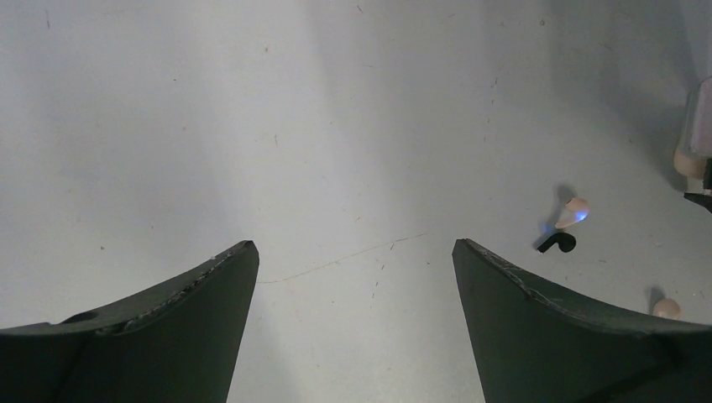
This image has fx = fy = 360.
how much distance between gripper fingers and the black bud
24.0 cm
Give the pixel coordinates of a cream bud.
(573, 211)
